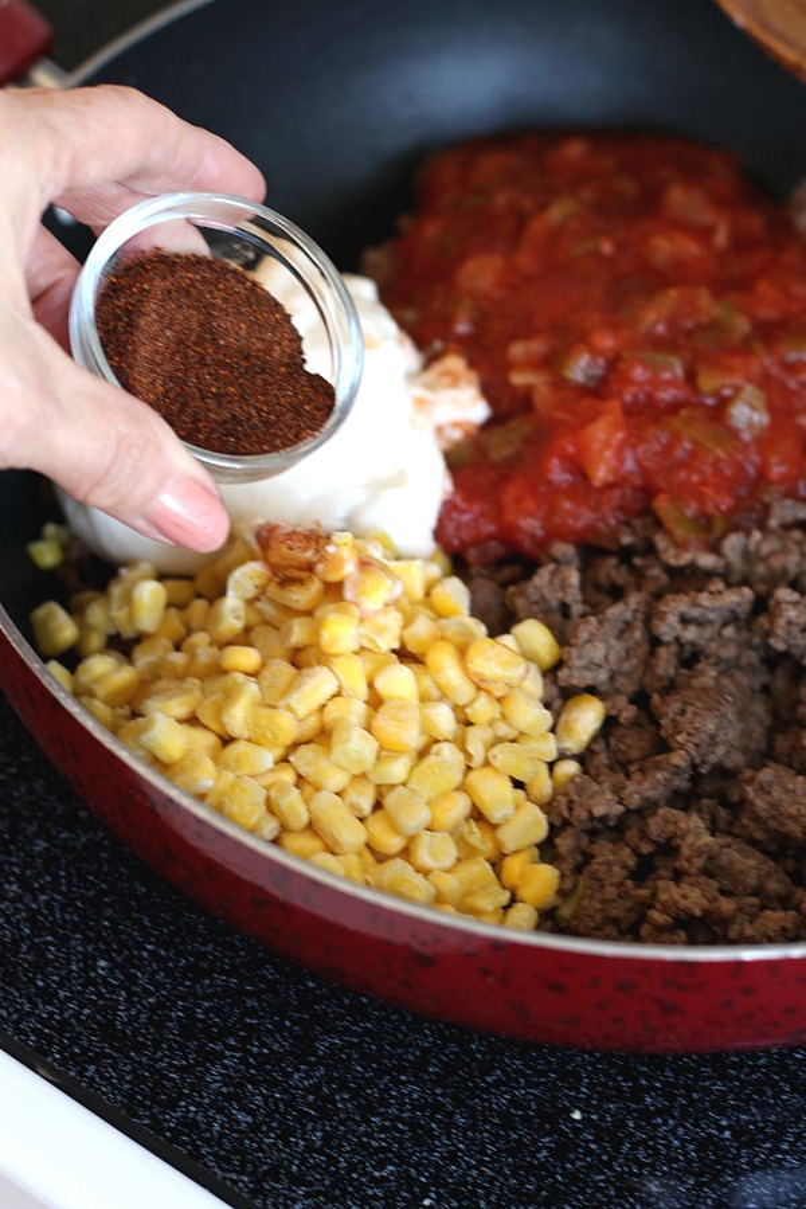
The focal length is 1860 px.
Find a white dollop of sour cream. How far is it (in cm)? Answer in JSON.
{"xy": [353, 460], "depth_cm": 49.2}
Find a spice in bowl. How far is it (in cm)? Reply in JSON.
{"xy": [211, 355], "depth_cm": 43.6}
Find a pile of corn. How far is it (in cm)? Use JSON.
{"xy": [339, 711], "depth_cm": 43.9}
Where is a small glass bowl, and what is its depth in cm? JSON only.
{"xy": [247, 251], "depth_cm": 45.5}
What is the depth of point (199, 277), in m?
0.438
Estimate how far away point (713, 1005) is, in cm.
38.4
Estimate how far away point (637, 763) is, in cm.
45.7
